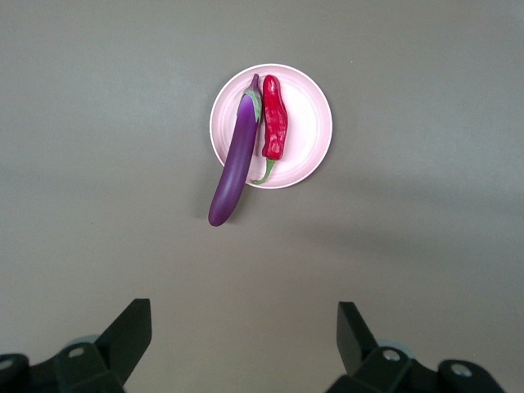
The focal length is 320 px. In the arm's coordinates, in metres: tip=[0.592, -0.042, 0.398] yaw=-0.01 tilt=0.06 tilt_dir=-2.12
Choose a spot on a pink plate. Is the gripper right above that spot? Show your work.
Pink plate: pixel (306, 99)
Where the gripper would land: (266, 202)
Error right in the image ≈ 0.070 m
Error up in the image ≈ 0.173 m
Image right, in the arm's axes = (cos(yaw), sin(yaw)) = (cos(-0.01), sin(-0.01)) = (1.000, -0.010)
Image up, in the arm's axes = (-sin(yaw), cos(yaw)) = (0.010, 1.000)
Move = error right · image right + error up · image up = 0.070 · (1.000, -0.010) + 0.173 · (0.010, 1.000) = (0.072, 0.172) m
New position = tip + move = (0.592, -0.042) + (0.072, 0.172) = (0.664, 0.130) m
Length of the move = √(0.072² + 0.172²) = 0.186 m
Lined up (within 0.02 m)? 0.186 ≥ 0.02, so no
